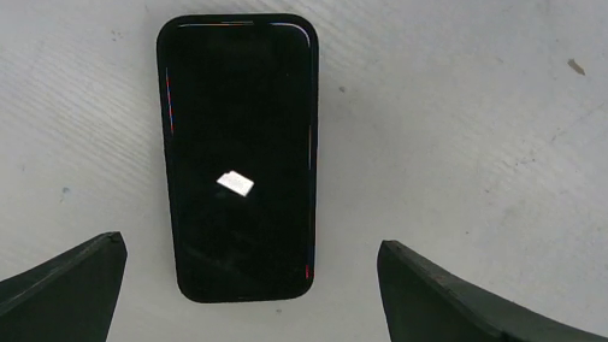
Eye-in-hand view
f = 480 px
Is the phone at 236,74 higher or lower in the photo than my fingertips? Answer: higher
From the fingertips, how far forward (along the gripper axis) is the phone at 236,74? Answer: 10.4 cm
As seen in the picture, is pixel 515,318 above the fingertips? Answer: no
